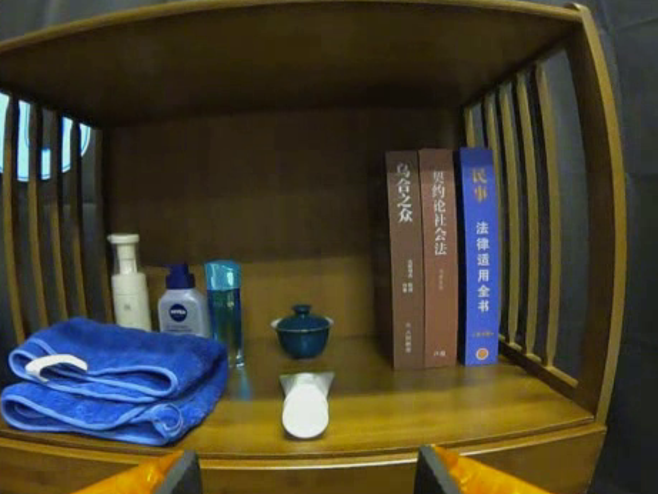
How far back from the lens is the books at (441, 259)?
A. 1.005 m
B. 0.704 m
C. 0.493 m
C.
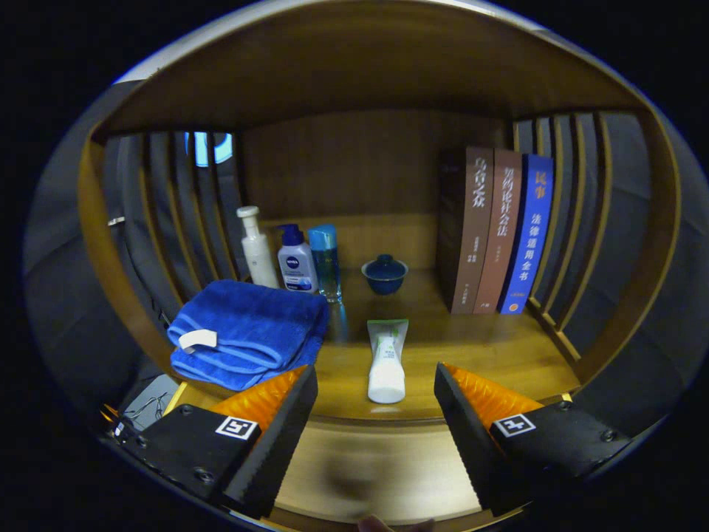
How far back from the lens is the folded towel at (246, 337)?
A. 0.230 m
B. 0.149 m
A.
